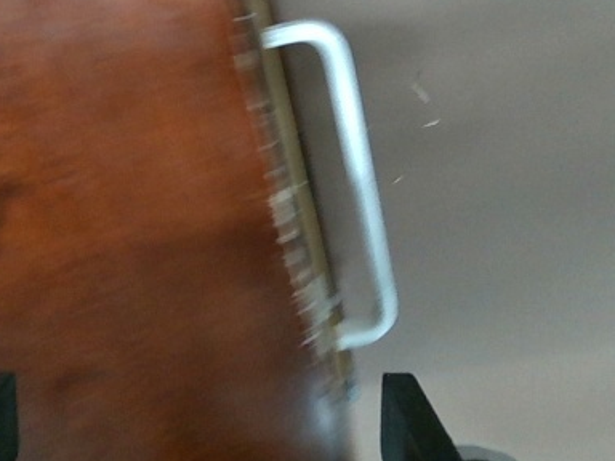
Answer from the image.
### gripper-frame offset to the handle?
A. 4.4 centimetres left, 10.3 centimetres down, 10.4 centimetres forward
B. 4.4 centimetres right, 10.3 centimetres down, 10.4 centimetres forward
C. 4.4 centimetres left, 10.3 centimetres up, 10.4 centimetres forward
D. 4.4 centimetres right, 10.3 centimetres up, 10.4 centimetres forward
D

